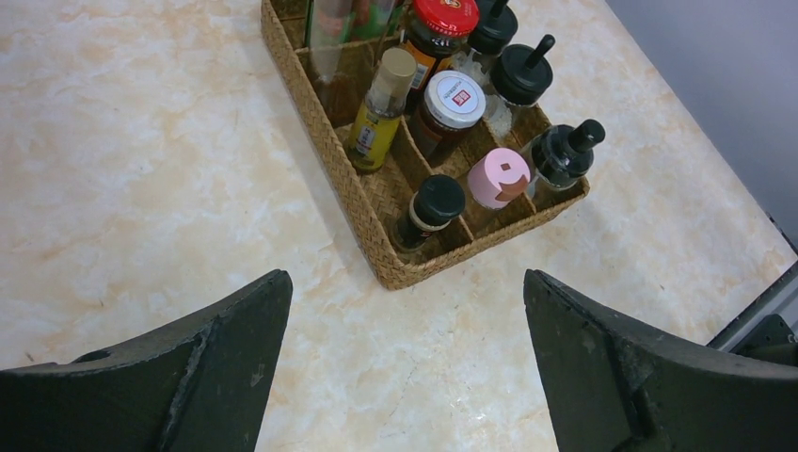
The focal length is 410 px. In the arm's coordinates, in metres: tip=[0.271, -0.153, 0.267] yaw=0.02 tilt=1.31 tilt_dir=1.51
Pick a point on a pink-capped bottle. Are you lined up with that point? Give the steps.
Pink-capped bottle: pixel (499, 178)
Where the gripper would land, going straight down: (329, 359)
Offset right in the image ~ 0.126 m
Offset up in the image ~ 0.145 m
Image right, in the arm's axes = (cos(yaw), sin(yaw)) = (cos(0.02), sin(0.02)) = (1.000, 0.020)
Image up, in the arm's axes = (-sin(yaw), cos(yaw)) = (-0.020, 1.000)
Move = offset right * image right + offset up * image up = 0.126 * (1.000, 0.020) + 0.145 * (-0.020, 1.000) = (0.123, 0.148) m
Goal = tip + move = (0.271, -0.153) + (0.123, 0.148) = (0.394, -0.005) m
Distance to move = sqrt(0.123**2 + 0.148**2) = 0.192 m
Lined up (within 0.02 m)? 0.192 >= 0.02, so no
